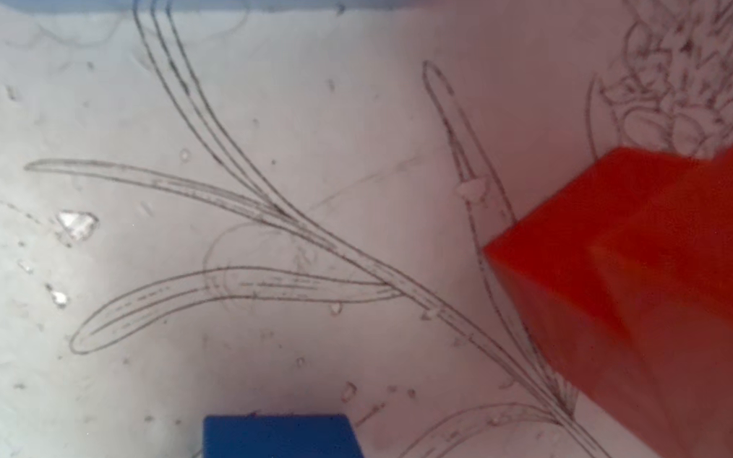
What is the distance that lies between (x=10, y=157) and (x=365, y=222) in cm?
6.5

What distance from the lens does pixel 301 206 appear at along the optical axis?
0.301ft

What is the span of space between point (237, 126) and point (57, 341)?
0.052 m

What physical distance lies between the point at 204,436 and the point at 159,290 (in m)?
0.029

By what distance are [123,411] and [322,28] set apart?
0.079 meters

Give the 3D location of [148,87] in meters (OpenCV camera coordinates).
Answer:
(-0.037, -0.023, 0.078)

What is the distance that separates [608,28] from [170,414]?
108mm

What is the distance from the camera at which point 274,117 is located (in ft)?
0.283

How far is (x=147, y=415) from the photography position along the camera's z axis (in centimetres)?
9.3

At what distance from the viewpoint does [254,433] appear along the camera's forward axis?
0.094 m

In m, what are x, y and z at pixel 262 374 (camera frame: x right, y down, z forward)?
(-0.022, 0.028, 0.098)

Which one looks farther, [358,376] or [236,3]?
[358,376]

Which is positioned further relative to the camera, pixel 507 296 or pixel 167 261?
pixel 507 296

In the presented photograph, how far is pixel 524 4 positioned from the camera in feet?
0.313

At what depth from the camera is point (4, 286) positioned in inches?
3.07

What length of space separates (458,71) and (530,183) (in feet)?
0.084

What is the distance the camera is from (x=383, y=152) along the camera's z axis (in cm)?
9.4

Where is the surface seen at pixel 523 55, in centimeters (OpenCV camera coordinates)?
(2.6, -2.9, 9.8)

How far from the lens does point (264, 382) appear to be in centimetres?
9.9

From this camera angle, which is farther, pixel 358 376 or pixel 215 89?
pixel 358 376

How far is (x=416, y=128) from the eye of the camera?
0.095 m
